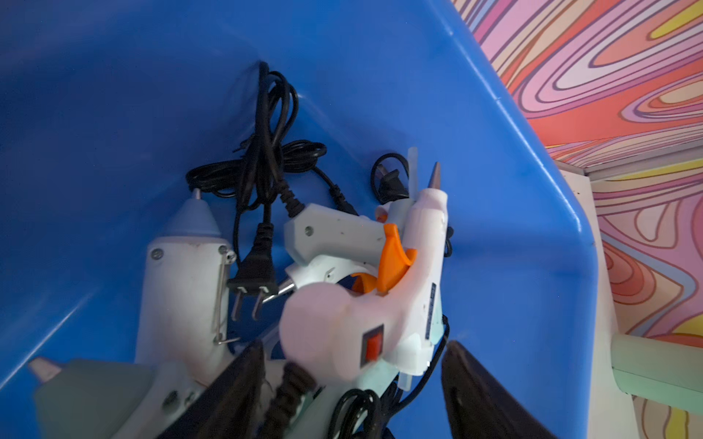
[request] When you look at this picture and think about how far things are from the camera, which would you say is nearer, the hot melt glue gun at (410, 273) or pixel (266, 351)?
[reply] hot melt glue gun at (410, 273)
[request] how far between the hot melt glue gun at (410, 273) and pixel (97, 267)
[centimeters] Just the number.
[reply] 17.6
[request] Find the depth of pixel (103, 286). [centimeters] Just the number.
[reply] 14.2
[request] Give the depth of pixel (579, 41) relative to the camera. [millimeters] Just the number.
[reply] 245
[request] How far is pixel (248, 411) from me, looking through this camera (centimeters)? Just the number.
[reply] 8.4
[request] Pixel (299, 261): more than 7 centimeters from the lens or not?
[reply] yes
